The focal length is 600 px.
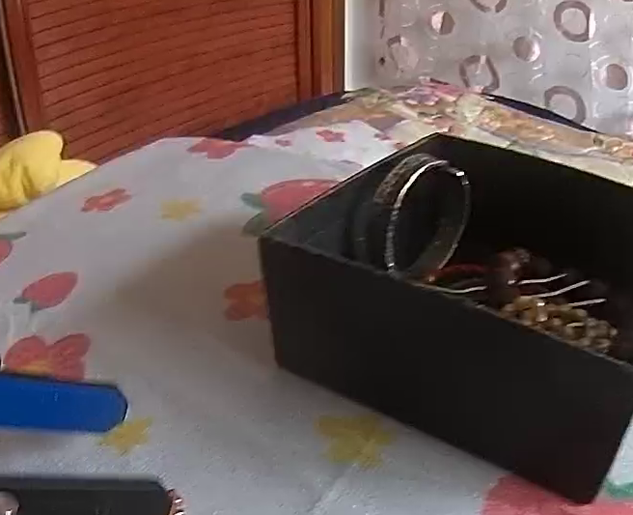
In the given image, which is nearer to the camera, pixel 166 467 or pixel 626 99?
pixel 166 467

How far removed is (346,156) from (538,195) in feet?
2.685

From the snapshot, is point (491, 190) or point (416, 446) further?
point (491, 190)

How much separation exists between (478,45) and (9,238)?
6.606ft

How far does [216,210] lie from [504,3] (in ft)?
6.346

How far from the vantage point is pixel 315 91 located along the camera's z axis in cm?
144.3

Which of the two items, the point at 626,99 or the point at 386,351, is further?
the point at 626,99

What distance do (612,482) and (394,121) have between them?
113.1 cm

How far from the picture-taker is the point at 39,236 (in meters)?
0.351

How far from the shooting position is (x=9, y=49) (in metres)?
0.785

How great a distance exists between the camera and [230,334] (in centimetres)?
24.3

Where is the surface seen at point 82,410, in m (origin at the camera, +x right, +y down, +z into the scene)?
(-0.075, 0.045, 0.175)

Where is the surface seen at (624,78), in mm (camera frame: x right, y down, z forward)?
(998, -671, 1772)

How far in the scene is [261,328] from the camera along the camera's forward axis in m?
0.247

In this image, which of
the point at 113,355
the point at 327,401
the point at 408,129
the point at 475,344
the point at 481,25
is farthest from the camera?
the point at 481,25

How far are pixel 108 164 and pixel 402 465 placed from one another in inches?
14.05

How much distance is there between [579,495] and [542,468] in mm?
15

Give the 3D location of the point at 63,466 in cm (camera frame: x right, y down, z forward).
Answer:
(-9.1, 6.8, 18.7)

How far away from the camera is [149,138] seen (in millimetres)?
1073

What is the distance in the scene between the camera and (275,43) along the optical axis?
1.284 metres

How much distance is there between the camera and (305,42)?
1.362m

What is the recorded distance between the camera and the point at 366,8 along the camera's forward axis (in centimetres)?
223.2

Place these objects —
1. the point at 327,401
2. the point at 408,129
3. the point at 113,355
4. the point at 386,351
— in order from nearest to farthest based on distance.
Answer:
the point at 386,351
the point at 327,401
the point at 113,355
the point at 408,129
